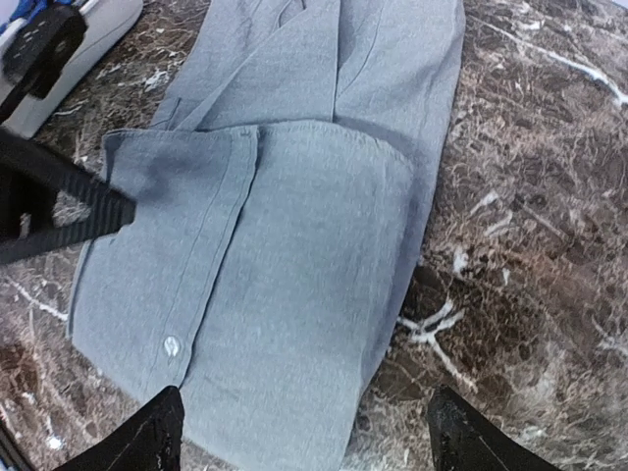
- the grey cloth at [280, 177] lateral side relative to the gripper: left
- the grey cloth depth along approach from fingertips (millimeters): 128
